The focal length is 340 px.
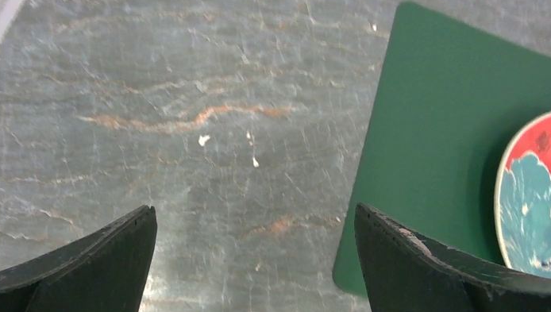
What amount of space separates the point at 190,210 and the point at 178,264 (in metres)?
0.043

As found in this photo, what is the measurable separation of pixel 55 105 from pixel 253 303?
224mm

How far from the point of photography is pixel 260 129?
0.300 meters

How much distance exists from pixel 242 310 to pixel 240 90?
0.602ft

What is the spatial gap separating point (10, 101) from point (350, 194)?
29.0 cm

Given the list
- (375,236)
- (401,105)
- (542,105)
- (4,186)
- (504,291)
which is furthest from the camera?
(542,105)

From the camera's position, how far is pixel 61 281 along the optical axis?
7.4 centimetres

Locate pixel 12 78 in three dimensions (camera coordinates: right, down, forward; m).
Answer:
(-0.214, -0.063, 0.268)

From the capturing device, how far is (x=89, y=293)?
8.6 centimetres

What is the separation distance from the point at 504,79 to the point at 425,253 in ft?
1.160

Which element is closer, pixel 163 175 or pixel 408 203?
pixel 163 175

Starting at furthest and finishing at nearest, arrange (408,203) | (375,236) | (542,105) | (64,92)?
(542,105), (408,203), (64,92), (375,236)

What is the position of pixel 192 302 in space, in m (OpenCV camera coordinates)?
(-0.063, 0.112, 0.254)

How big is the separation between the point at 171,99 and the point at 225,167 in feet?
0.244

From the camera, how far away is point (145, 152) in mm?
275

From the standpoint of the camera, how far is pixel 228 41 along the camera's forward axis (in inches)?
12.41

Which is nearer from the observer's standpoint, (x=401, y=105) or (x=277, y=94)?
(x=277, y=94)

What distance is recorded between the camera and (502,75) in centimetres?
36.9

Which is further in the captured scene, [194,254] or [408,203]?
[408,203]

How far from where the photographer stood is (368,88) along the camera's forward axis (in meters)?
0.332

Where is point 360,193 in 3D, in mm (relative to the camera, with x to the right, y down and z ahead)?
(74, 33, 304)

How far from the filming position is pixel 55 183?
25.6cm

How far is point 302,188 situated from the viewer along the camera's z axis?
0.965 feet
